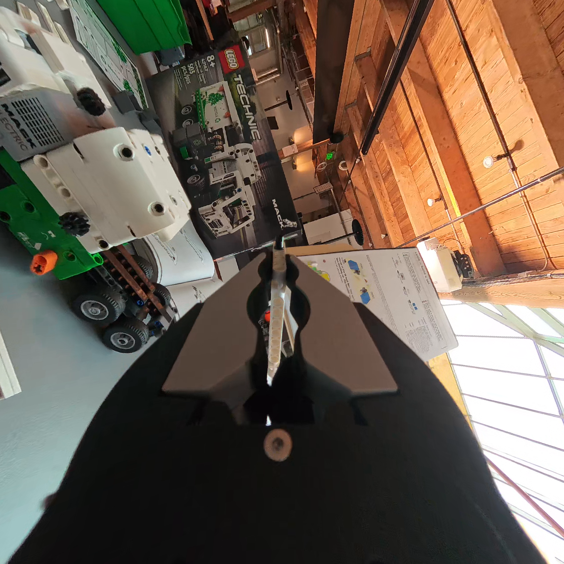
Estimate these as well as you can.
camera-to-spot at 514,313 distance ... 4893 mm
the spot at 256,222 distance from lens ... 434 mm
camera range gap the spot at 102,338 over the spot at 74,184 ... 58 mm
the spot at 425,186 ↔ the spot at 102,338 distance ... 5171 mm
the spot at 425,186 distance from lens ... 4231 mm
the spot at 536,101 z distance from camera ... 1992 mm
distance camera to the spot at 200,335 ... 81 mm
